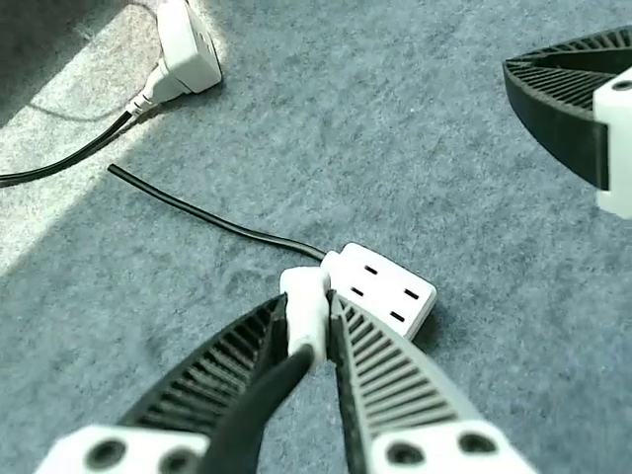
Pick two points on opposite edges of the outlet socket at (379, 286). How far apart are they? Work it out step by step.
True span ≈ 5.6 cm
Edge pixels: (328, 254), (426, 316)
Apparent span = √((426 − 328)² + (316 − 254)²) = 116 px
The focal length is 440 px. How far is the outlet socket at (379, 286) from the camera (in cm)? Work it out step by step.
Depth = focal length × true span / apparent span = 440 × 5.6 / 116 = 21.2 cm
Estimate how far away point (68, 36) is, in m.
0.308
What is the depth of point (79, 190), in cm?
27.4
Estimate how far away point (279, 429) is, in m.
0.222
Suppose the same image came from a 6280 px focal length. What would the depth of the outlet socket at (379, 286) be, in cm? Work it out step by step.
Depth = focal length × true span / apparent span = 6280 × 5.6 / 116 = 303.2 cm
